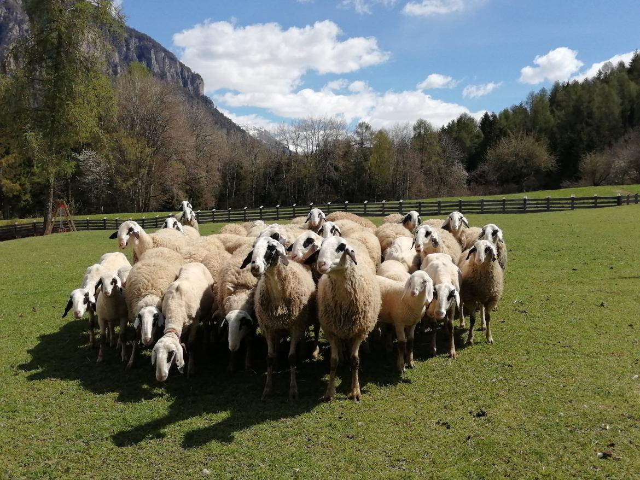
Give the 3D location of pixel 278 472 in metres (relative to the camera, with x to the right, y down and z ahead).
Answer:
(-0.42, 2.36, 4.17)

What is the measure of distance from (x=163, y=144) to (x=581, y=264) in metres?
38.2

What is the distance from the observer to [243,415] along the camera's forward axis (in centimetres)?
524

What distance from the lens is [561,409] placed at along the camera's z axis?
505 cm

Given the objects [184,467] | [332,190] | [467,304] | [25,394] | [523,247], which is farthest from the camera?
[332,190]

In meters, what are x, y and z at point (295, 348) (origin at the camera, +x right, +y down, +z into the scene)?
(-0.36, 1.56, 5.93)

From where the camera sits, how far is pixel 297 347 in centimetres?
734

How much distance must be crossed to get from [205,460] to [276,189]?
5349 cm

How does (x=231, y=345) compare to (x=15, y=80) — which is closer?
(x=231, y=345)

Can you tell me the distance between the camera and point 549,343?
707 cm

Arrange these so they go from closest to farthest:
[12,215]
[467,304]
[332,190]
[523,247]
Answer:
[467,304] → [523,247] → [12,215] → [332,190]

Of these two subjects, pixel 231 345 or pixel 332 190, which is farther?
pixel 332 190

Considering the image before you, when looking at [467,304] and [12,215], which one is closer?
[467,304]

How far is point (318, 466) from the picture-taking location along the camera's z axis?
424 cm

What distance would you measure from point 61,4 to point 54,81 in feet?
14.8

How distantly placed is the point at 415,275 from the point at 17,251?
2090 cm

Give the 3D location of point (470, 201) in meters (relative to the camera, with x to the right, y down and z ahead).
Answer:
(11.52, -2.95, 31.50)

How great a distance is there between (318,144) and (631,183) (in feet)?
122

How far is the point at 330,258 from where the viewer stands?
17.2ft

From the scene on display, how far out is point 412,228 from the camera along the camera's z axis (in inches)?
443

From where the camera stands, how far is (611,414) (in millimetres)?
4848

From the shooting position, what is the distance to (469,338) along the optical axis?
24.6ft

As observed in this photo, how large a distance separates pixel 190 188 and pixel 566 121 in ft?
178
